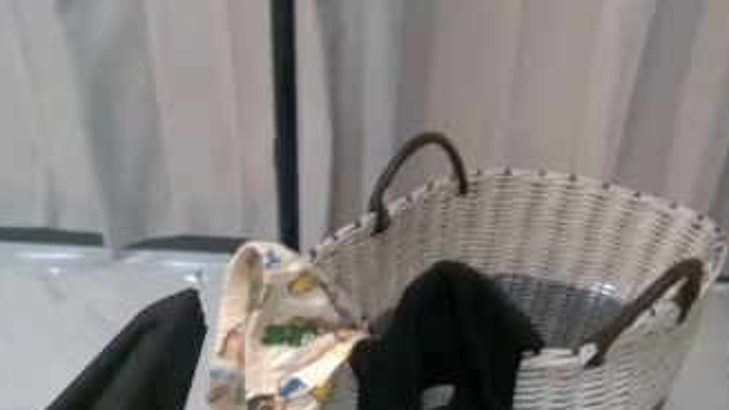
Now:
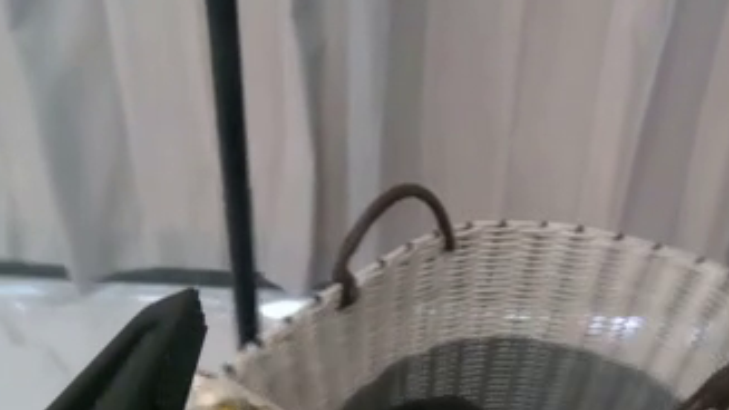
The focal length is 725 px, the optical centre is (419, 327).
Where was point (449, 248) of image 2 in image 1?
[462, 192]
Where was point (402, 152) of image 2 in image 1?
[411, 129]
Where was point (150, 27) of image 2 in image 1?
[184, 13]
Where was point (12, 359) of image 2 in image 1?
[56, 314]
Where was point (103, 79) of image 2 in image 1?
[139, 60]
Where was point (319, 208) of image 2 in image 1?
[335, 178]
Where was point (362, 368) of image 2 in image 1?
[389, 291]
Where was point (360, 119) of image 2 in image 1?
[374, 97]
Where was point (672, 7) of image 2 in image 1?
out of view
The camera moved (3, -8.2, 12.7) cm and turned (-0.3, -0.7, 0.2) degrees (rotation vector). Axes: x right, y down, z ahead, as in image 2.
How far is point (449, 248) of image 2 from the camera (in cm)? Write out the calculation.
Same point in image 1: (462, 192)
Lens distortion: small
Without the rotation = (462, 192) rotated by (0.3, 0.7, -0.2) degrees = (470, 188)
Disparity in y = 188 − 248 = -60 px
Pixels from centre = 188 − 327 = -139 px
Depth = (focal length × move down − pixels from centre × move ahead) / disparity = (725 × (-8.2) − (-139) × 12.7) / (-60) = (-5945 − (-1765.3)) / (-60) = -4179.7 / (-60) = 69.7 cm
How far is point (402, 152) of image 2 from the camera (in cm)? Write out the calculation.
Same point in image 1: (411, 129)
Lens distortion: small
Without the rotation = (411, 129) rotated by (0.3, 0.7, -0.2) degrees = (419, 125)
Disparity in y = 125 − 152 = -27 px
Pixels from centre = 125 − 327 = -202 px
Depth = (focal length × move down − pixels from centre × move ahead) / disparity = (725 × (-8.2) − (-202) × 12.7) / (-27) = (-5945 − (-2565.4)) / (-27) = -3379.6 / (-27) = 125.2 cm
